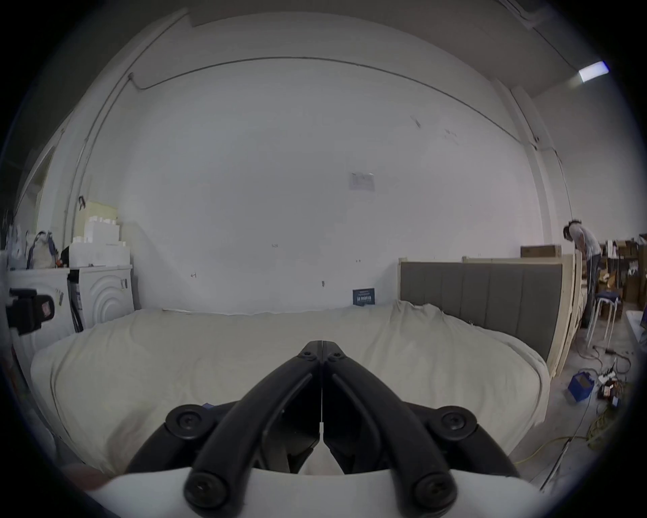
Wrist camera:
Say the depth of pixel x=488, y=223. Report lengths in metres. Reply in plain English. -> Somewhere near 1.74 m.
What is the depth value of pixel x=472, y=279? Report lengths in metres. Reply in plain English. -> Pixel x=472, y=279 sits about 0.69 m away.
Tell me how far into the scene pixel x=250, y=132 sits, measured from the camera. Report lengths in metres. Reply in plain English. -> It's 1.29 m away.
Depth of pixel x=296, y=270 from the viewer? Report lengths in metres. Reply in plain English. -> 1.35 m.
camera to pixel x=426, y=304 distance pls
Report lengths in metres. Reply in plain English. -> Roughly 1.03 m.
